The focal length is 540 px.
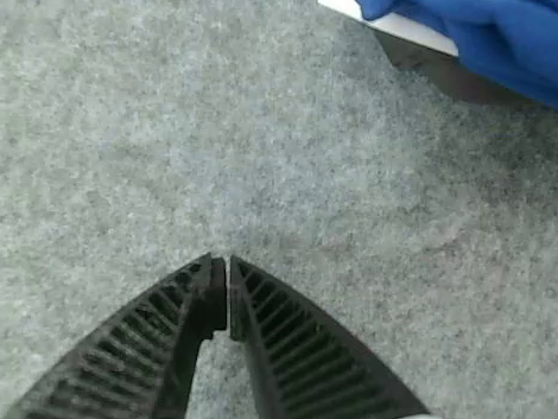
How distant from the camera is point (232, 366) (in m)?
0.14

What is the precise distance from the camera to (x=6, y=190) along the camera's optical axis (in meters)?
0.13

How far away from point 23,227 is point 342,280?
8.1cm

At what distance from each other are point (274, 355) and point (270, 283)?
2.2cm

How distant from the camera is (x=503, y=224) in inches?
5.83

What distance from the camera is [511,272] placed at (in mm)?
148

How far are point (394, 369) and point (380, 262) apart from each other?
28 mm

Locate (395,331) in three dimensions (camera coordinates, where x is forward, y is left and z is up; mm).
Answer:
(143, -30, -32)

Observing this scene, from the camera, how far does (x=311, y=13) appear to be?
0.470 ft

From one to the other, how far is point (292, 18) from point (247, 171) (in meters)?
0.04

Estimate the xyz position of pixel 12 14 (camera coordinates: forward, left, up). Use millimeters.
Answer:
(132, 66, 49)

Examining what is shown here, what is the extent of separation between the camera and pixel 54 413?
82 millimetres

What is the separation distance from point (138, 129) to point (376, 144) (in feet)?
0.20

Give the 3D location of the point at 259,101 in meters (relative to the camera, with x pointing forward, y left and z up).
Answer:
(0.140, 0.005, 0.028)

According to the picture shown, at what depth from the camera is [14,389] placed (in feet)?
0.42

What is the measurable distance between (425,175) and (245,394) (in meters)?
0.07

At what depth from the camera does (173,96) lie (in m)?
0.14

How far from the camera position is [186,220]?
0.14 meters
